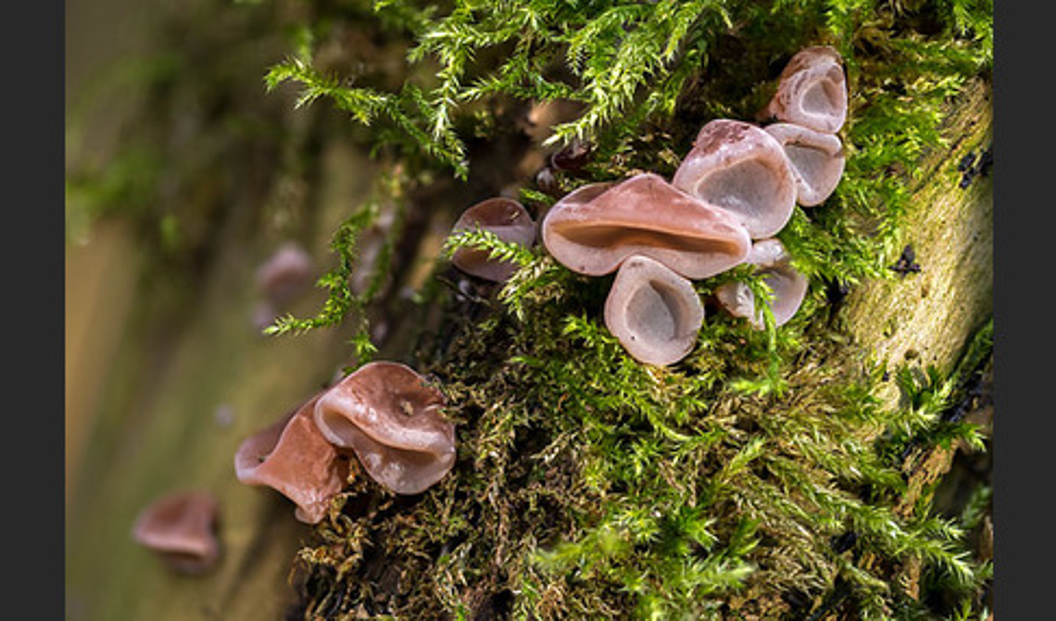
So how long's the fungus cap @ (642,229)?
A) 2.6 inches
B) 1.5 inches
B)
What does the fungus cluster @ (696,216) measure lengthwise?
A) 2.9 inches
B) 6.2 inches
A)
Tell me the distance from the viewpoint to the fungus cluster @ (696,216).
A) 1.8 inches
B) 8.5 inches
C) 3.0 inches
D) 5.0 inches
B)
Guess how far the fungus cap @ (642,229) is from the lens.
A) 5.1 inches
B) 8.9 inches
B)
